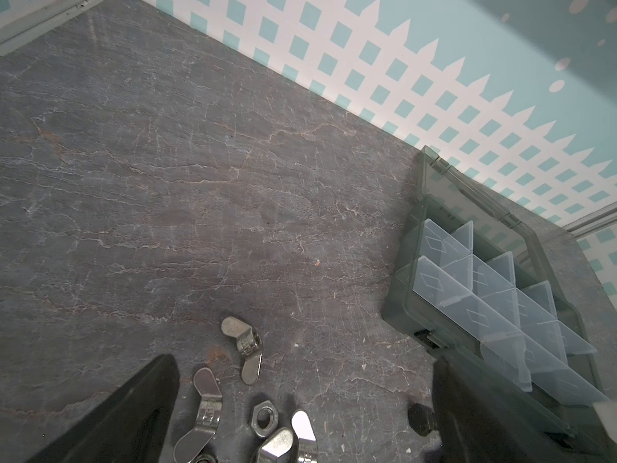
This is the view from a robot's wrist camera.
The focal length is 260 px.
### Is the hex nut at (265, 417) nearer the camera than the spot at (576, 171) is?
yes

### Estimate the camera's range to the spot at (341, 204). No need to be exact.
37 cm

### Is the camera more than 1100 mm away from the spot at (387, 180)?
no

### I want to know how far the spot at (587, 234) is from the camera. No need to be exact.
71 cm

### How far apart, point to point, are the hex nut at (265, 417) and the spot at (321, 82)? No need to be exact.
52 cm

